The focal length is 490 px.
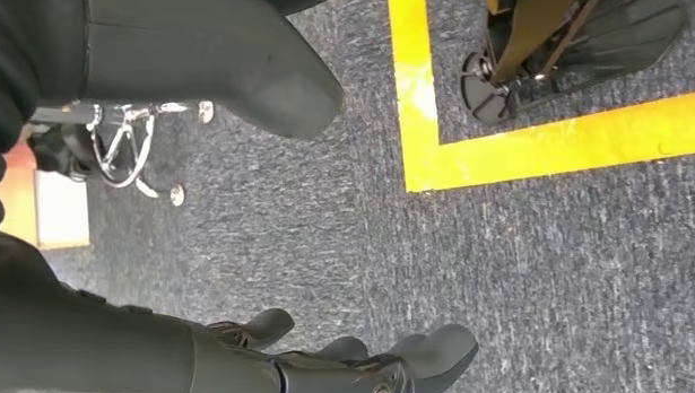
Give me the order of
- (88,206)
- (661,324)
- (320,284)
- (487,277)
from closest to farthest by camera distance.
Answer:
(661,324) < (487,277) < (320,284) < (88,206)

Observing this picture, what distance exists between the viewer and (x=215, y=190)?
105.3 cm

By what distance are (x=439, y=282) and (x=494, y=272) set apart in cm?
8.6

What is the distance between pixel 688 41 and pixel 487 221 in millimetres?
285

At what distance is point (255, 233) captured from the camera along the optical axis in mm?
960

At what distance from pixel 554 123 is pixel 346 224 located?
1.164 ft

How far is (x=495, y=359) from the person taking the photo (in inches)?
24.83

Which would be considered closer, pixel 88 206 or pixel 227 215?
pixel 227 215

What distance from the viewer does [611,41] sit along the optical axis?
528 millimetres

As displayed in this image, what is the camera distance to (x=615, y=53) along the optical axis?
52.8 cm

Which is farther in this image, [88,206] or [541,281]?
[88,206]

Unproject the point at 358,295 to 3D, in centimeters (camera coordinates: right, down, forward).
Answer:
(1.8, 16.2, 78.6)

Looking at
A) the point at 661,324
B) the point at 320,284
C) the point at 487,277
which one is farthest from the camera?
the point at 320,284

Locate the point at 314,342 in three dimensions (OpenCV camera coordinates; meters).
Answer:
(-0.058, 0.261, 0.850)

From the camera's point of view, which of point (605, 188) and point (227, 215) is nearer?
point (605, 188)

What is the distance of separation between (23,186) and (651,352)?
1655 mm

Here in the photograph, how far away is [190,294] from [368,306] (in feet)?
1.755

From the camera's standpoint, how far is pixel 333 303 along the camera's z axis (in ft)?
2.694

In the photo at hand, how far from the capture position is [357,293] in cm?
78.8

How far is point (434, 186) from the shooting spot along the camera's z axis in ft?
2.284

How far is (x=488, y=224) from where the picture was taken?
641mm

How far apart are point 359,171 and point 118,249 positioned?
0.914m

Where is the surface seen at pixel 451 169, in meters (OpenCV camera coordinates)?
(0.143, -0.036, 0.679)
